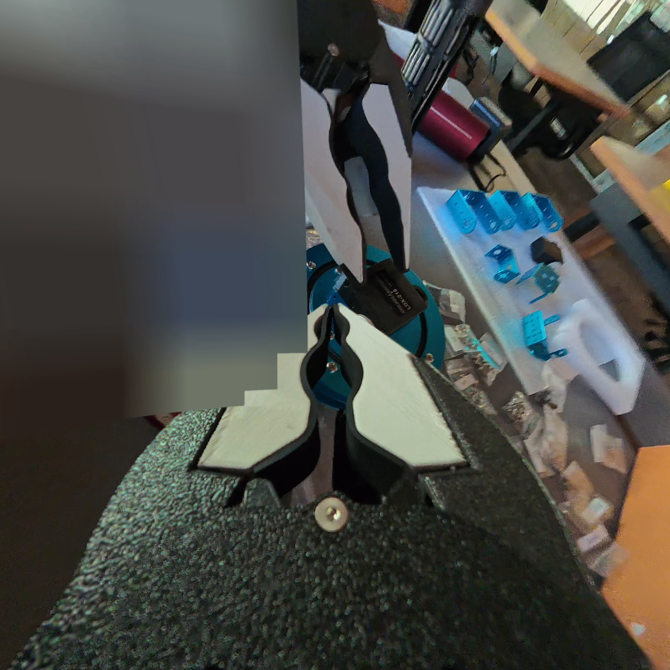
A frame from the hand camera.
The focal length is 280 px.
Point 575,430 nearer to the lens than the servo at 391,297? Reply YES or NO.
NO

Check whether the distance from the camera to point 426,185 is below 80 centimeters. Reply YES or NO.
YES

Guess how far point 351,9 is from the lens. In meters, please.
0.144 meters

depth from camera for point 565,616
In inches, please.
1.6 inches

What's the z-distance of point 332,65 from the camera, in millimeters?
143 millimeters

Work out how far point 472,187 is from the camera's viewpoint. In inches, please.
18.7 inches

